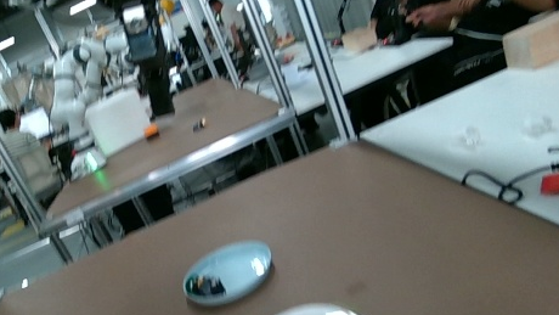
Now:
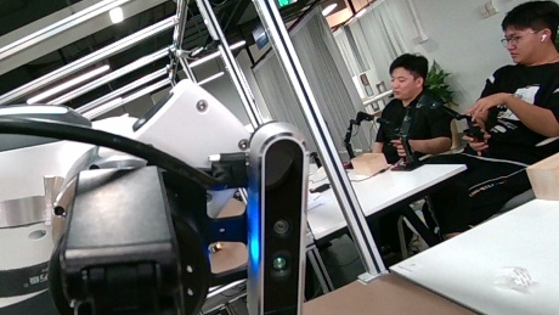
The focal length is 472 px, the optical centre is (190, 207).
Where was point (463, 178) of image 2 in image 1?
[449, 54]
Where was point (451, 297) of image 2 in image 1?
[407, 156]
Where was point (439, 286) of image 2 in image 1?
[399, 148]
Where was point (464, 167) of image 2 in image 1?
[451, 42]
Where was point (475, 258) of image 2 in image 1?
[437, 123]
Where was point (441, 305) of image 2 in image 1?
[398, 164]
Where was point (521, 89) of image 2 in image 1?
out of view
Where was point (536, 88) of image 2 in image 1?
out of view
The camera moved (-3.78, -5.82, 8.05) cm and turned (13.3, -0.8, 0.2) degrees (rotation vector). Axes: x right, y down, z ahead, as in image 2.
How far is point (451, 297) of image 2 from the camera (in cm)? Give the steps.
Same point in image 1: (407, 156)
Lens distortion: small
Corrected for the turn = (407, 156) rotated by (-13.3, 0.8, -0.2) degrees = (415, 265)
Shift in x = 415 − 451 = -36 px
Pixels from centre = 415 − 190 = 225 px
Depth = (focal length × move right − pixels from centre × move ahead) ÷ shift = (472 × (-3.78) − 225 × 8.05) ÷ (-36) = (-1784.16 − 1811.25) ÷ (-36) = -3595.41 ÷ (-36) = 99.9 cm
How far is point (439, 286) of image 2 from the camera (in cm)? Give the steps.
Same point in image 1: (399, 148)
Lens distortion: small
Corrected for the turn = (399, 148) rotated by (-13.3, 0.8, -0.2) degrees = (406, 257)
Shift in x = 406 − 439 = -33 px
Pixels from centre = 406 − 190 = 216 px
Depth = (focal length × move right − pixels from centre × move ahead) ÷ shift = (472 × (-3.78) − 216 × 8.05) ÷ (-33) = (-1784.16 − 1738.8) ÷ (-33) = -3522.96 ÷ (-33) = 106.8 cm
